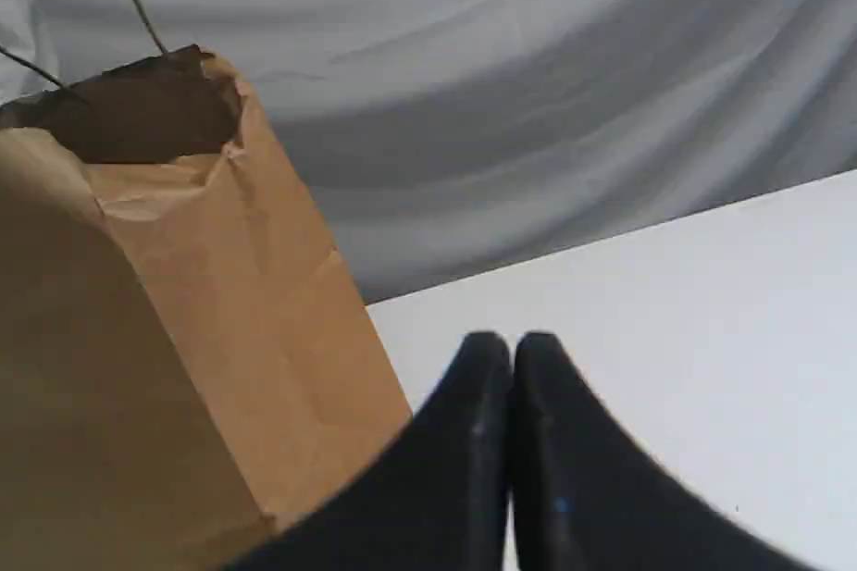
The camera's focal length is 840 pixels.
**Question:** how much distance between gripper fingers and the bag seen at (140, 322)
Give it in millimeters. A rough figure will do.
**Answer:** 264

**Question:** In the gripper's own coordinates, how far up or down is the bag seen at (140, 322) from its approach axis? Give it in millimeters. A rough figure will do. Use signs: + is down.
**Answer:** 94

